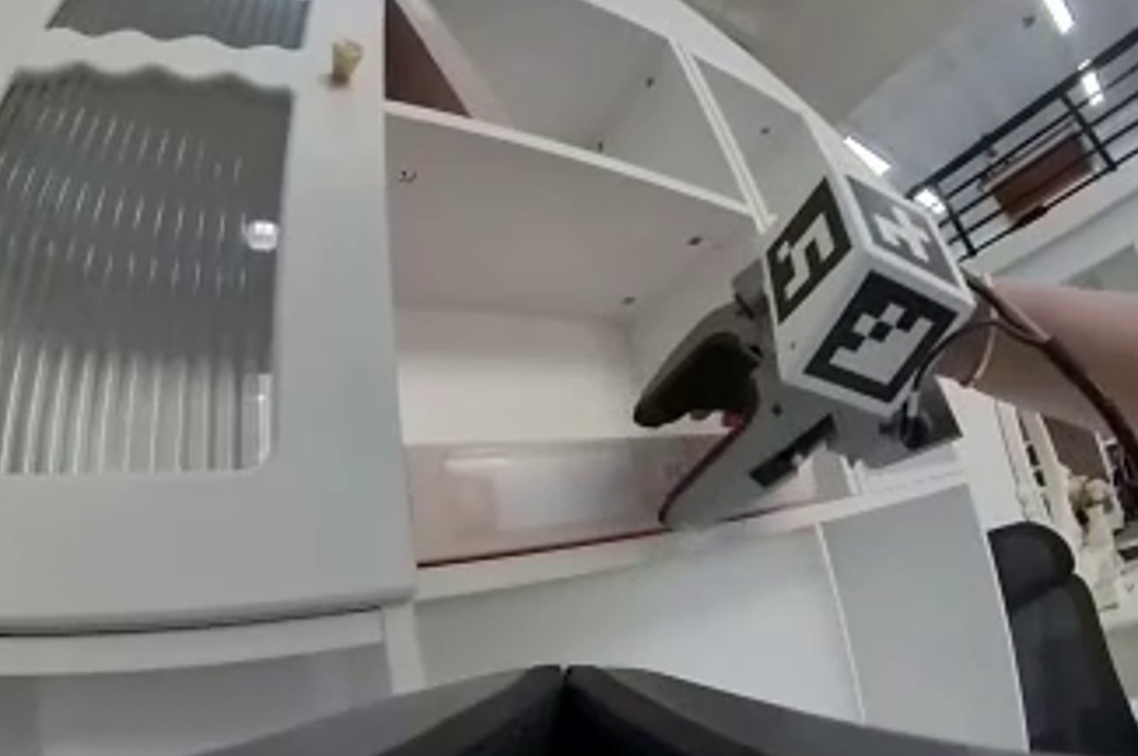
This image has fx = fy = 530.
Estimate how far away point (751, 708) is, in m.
0.084
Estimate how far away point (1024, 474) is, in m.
1.406
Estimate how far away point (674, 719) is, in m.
0.083
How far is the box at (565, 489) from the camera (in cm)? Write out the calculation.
Real size ≈ 5.3 cm
Opposite edges: (563, 442), (568, 543)
Apparent size = √((568 − 563)² + (543 − 442)²) = 101 px
Distance = focal length × real size ÷ apparent size = 530 × 5.3 ÷ 101 = 27.8 cm
